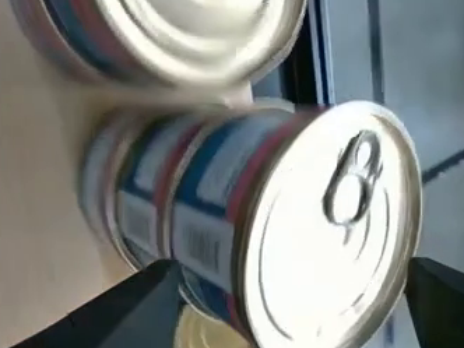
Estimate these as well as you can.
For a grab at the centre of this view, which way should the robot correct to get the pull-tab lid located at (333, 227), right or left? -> right
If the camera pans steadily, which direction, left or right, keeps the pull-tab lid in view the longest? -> right
